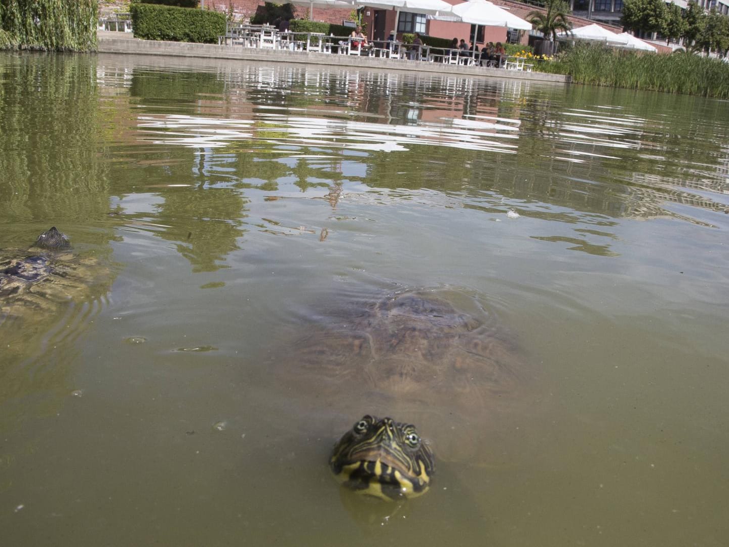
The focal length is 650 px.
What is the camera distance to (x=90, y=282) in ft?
12.0

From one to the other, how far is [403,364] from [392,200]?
3238 millimetres

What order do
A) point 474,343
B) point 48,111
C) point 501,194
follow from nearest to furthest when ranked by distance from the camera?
point 474,343 < point 501,194 < point 48,111

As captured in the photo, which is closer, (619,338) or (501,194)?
(619,338)

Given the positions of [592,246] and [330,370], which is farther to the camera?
[592,246]

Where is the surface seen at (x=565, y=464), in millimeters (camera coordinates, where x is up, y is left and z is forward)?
(-713, -746, 2493)

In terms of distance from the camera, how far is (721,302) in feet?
13.6

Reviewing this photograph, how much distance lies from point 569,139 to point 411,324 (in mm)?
8763

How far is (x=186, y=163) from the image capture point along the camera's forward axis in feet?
22.5

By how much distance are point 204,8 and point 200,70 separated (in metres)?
10.7

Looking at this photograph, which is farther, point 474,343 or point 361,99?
point 361,99

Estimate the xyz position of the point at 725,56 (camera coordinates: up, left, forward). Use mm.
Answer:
(24780, -41005, 77295)

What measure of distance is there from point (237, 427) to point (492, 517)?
98 centimetres

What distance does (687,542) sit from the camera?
7.02 feet

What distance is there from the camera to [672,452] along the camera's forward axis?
2621mm

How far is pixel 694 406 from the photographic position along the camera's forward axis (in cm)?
296

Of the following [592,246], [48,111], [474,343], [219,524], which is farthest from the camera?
[48,111]

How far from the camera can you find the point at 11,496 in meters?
2.00

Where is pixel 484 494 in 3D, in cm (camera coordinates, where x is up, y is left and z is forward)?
(-76, -41, 228)

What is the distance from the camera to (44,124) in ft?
26.7

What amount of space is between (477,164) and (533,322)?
4597mm

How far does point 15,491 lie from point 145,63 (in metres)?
21.6

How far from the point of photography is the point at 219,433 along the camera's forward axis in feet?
8.02
